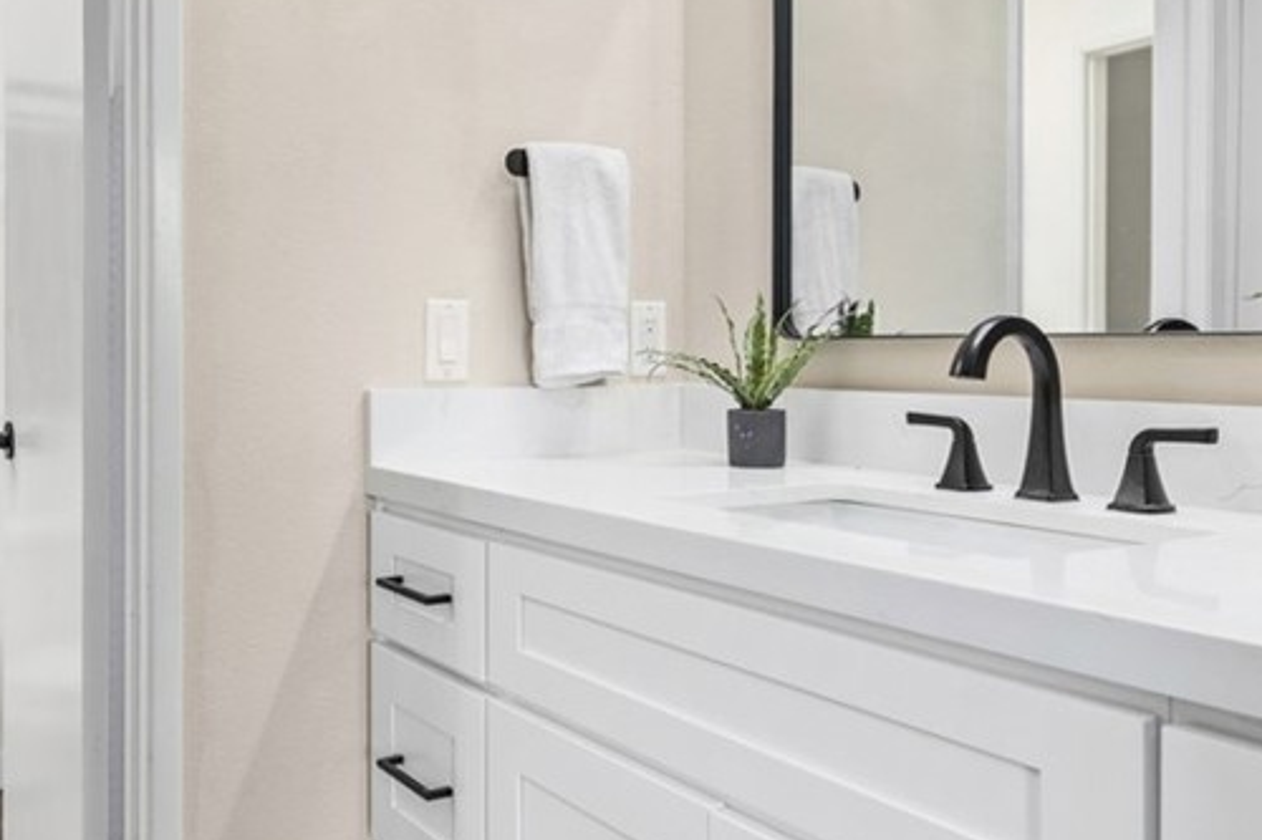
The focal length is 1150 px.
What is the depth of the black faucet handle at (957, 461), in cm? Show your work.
Edges: (907, 412), (990, 490)
Actual span ≈ 13.1 cm
Apparent span = sqrt((990 - 907)^2 + (490 - 412)^2) = 114 px
Depth = focal length * actual span / apparent span = 1150 * 13.1 / 114 = 132.1 cm
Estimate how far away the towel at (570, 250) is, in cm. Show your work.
Edges: (564, 142), (591, 384)
Actual span ≈ 35.5 cm
Apparent span = sqrt((591 - 564)^2 + (384 - 142)^2) = 244 px
Depth = focal length * actual span / apparent span = 1150 * 35.5 / 244 = 167.3 cm
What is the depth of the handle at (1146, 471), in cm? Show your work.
Edges: (1106, 507), (1217, 428)
Actual span ≈ 13.2 cm
Apparent span = sqrt((1217 - 1106)^2 + (507 - 428)^2) = 136 px
Depth = focal length * actual span / apparent span = 1150 * 13.2 / 136 = 111.6 cm
